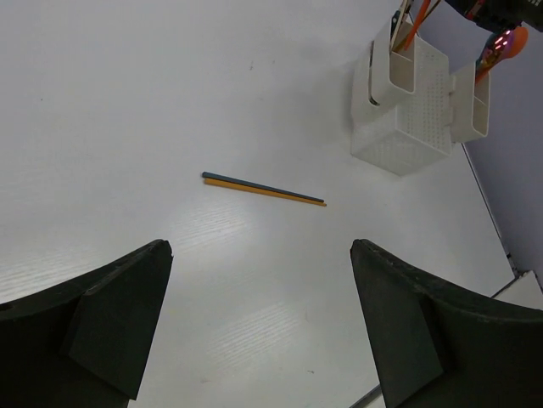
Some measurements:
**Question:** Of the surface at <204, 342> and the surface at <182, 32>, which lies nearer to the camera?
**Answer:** surface at <204, 342>

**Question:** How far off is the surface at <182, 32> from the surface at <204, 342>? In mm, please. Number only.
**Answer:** 410

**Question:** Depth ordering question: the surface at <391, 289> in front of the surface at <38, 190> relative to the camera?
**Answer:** yes

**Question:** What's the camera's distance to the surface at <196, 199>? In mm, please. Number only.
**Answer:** 415

